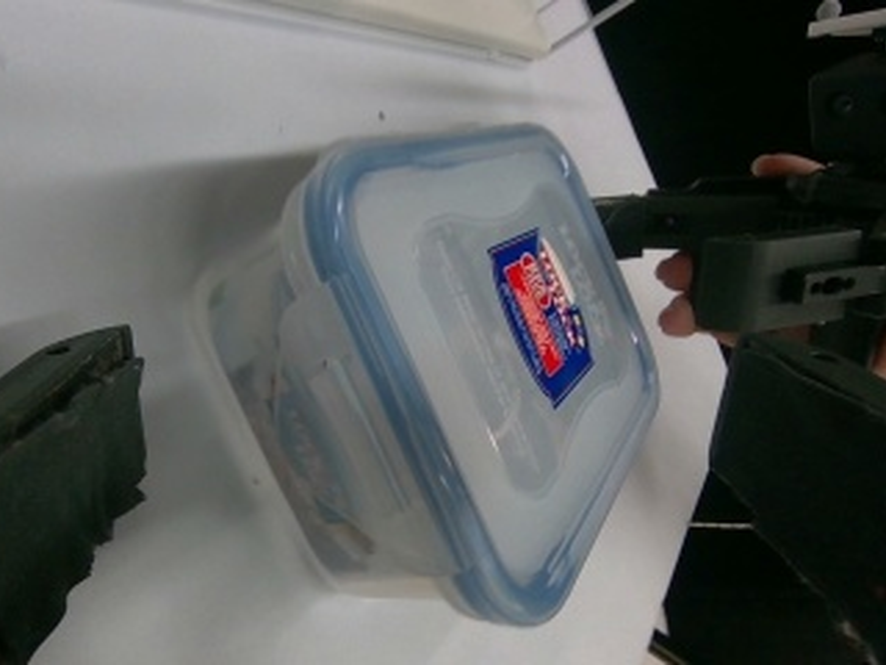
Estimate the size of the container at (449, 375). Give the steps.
Actual size ≈ 9.3 cm
Edges: (337, 146), (558, 612)
Size in pixels = √((558 − 337)² + (612 − 146)²) = 516 px
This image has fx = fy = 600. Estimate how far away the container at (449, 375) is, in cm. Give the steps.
Distance from the camera = focal length × actual size ÷ size in pixels = 600 × 9.3 ÷ 516 = 10.8 cm
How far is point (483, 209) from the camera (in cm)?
13.1
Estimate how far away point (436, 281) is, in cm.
11.0
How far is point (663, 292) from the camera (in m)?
0.389
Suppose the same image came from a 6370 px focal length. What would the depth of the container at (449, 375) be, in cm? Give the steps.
Distance from the camera = focal length × actual size ÷ size in pixels = 6370 × 9.3 ÷ 516 = 114.8 cm
